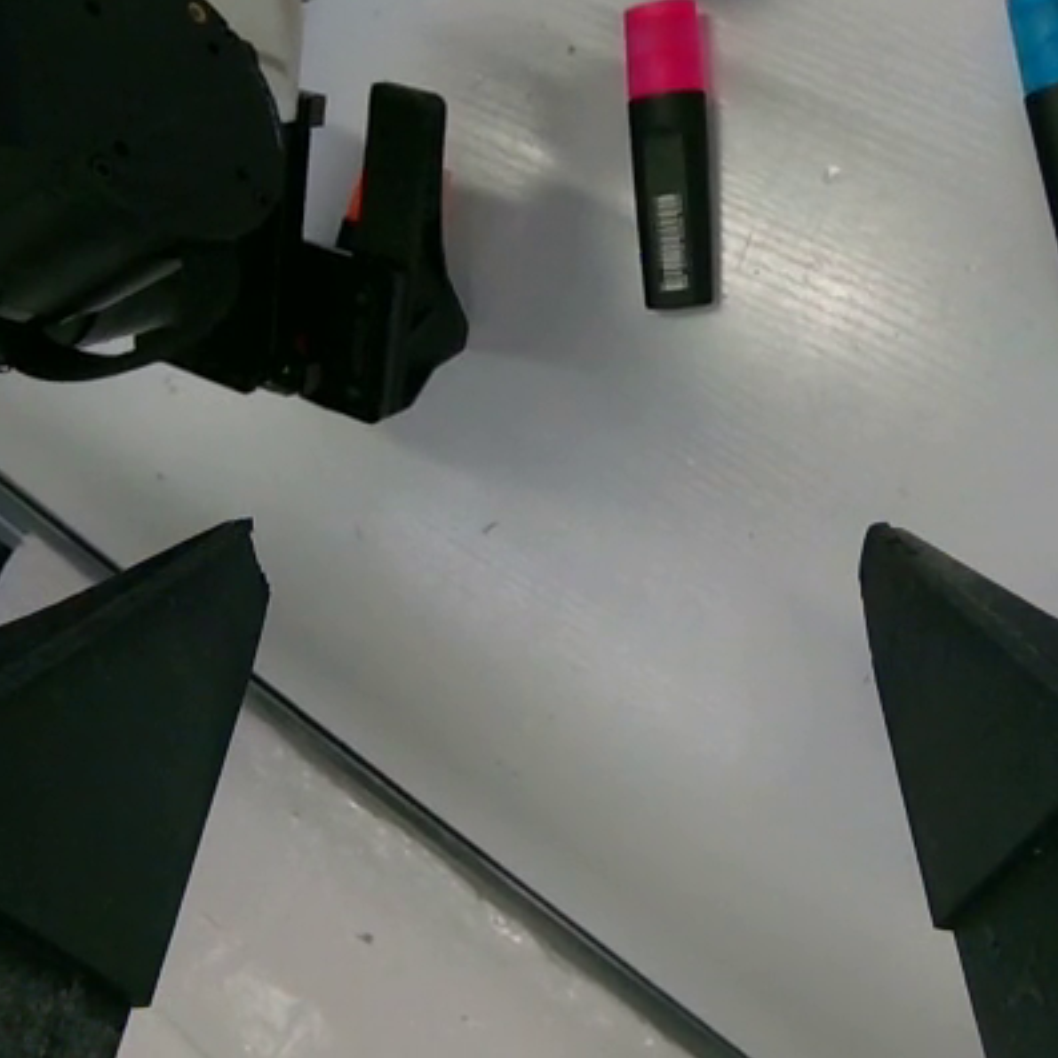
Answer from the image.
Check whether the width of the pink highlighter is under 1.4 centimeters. No
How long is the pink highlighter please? 10.5 centimeters
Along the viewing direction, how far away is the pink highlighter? 35.6 centimeters
